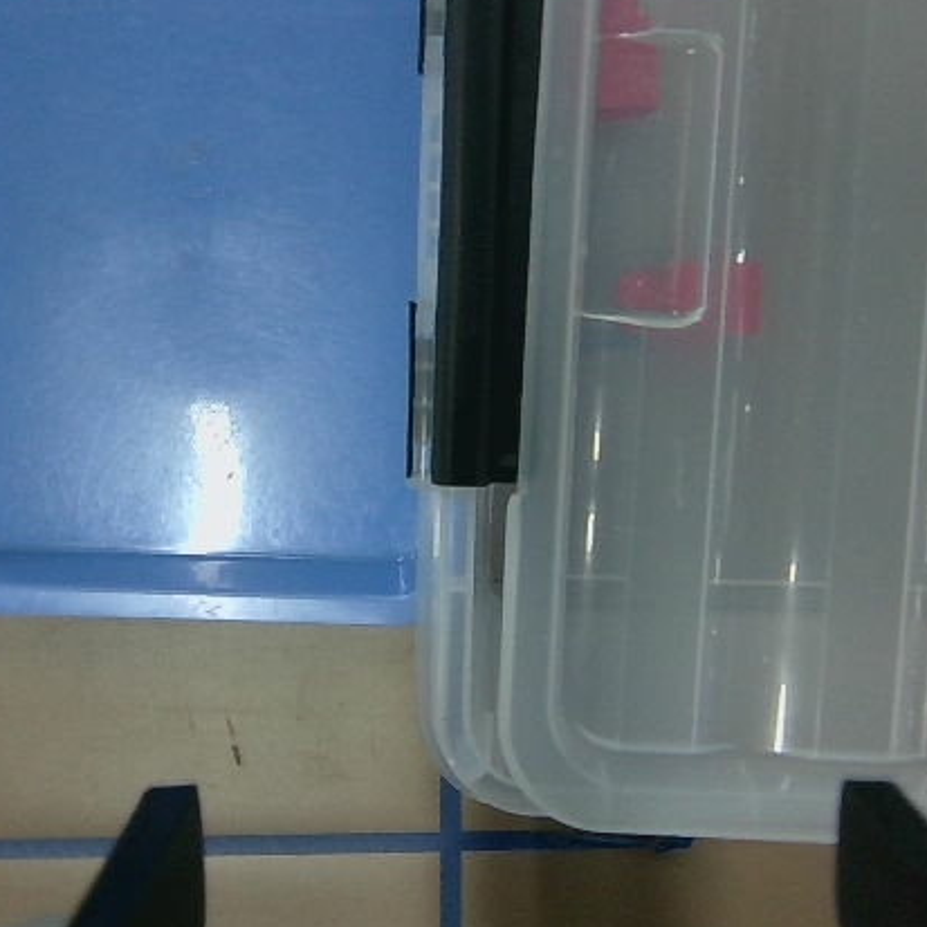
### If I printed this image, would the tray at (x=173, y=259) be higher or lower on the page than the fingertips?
higher

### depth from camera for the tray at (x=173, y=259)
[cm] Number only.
46.7

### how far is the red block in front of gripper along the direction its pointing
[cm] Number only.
17.9

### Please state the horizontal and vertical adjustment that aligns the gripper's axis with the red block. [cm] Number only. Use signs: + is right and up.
(6.5, 8.0)

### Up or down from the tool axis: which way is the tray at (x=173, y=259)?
up

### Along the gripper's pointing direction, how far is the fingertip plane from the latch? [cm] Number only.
15.0

